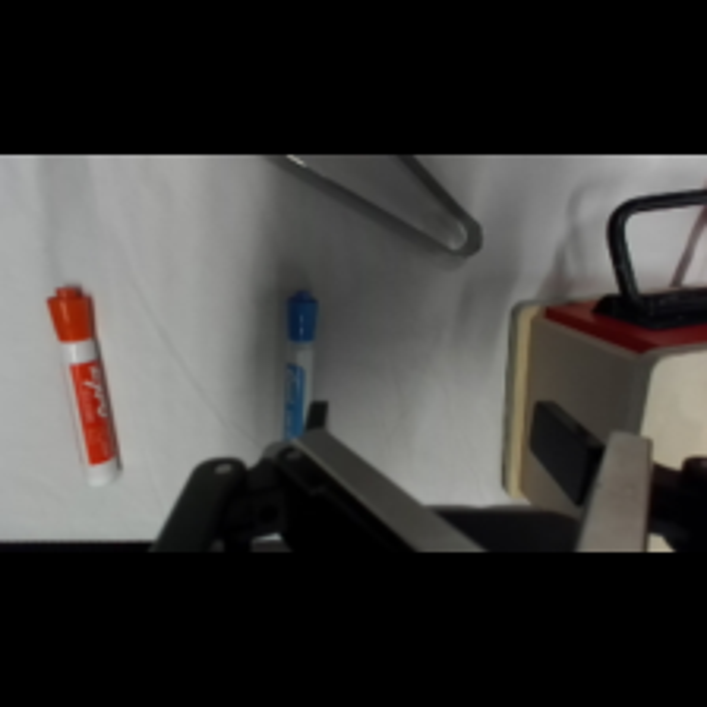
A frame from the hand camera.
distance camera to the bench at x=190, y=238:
21.6 cm.
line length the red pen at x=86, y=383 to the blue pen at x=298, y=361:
12.5 cm.
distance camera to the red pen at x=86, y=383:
22.7 cm.
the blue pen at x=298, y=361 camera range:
23.6 cm.
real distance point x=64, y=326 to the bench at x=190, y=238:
8.6 cm.
